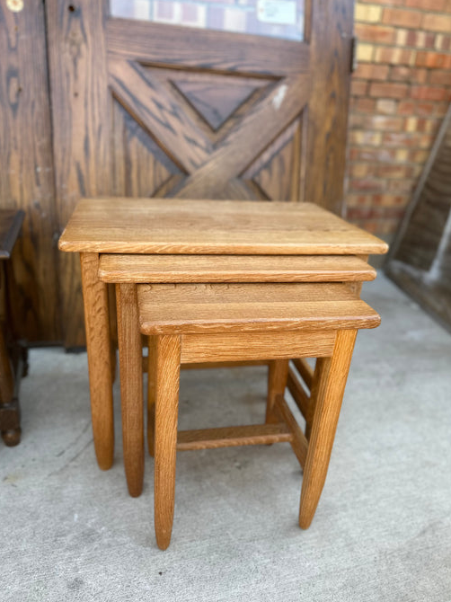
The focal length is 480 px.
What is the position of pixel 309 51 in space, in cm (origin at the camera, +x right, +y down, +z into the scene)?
(36, -108, 206)

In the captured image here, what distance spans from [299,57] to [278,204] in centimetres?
78

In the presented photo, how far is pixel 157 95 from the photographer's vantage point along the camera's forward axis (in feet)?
6.40

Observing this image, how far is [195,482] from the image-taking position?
1476 mm

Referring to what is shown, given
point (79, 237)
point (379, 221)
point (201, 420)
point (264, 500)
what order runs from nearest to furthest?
point (79, 237) → point (264, 500) → point (201, 420) → point (379, 221)

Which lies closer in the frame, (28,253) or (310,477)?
(310,477)

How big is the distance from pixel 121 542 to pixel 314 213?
1171 millimetres

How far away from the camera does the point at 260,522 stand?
4.40ft

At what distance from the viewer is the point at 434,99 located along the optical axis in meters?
3.29

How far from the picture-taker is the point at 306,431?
1481 millimetres

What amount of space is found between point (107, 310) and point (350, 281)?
67 centimetres

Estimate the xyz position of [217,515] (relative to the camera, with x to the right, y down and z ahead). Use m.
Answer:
(-0.02, 0.61, 1.36)

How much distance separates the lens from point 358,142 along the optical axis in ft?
10.6

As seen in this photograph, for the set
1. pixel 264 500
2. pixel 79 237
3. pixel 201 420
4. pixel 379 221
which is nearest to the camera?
pixel 79 237

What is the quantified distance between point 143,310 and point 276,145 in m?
1.40

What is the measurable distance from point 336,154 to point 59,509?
1819 millimetres

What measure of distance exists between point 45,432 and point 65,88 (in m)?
1.30

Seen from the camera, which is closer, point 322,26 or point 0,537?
point 0,537

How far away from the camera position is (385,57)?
309 cm

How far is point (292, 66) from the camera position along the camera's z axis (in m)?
2.06

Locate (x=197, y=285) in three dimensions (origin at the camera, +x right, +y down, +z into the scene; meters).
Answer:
(-0.07, -0.04, 1.16)

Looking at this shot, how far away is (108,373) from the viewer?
1365 millimetres

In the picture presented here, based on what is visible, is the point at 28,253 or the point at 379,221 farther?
the point at 379,221
